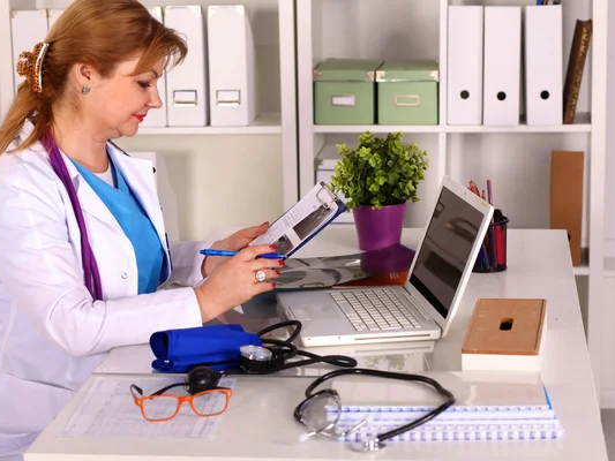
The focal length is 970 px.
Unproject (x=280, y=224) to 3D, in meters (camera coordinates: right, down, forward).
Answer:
(-0.05, -0.01, 1.95)

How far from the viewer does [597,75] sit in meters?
2.94

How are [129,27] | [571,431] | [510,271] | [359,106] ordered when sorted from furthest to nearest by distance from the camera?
[359,106]
[510,271]
[129,27]
[571,431]

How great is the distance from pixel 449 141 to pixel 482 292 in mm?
1534

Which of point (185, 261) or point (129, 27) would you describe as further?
point (185, 261)

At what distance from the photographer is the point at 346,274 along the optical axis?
197 centimetres

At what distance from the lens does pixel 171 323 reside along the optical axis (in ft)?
5.32

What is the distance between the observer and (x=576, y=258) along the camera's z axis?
10.3 ft

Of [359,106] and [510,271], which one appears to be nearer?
[510,271]

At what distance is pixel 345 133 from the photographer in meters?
3.40

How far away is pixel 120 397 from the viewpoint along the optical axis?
1.39 m

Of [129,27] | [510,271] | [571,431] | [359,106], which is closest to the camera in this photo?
[571,431]

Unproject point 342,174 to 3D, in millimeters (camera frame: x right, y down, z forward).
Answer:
(81, -131, 2264)

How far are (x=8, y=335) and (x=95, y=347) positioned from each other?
242 millimetres

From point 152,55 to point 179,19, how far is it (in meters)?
1.21

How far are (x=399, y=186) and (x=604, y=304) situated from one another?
128 centimetres

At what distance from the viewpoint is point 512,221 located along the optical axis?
11.3 ft

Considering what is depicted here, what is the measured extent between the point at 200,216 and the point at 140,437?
210 cm

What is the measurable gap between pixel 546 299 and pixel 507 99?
124cm

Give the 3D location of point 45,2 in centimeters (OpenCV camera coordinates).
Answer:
(-93, -80, 341)

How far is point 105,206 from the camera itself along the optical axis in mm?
1803

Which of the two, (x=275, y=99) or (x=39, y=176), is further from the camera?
(x=275, y=99)

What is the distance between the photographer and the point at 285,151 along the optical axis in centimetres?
306
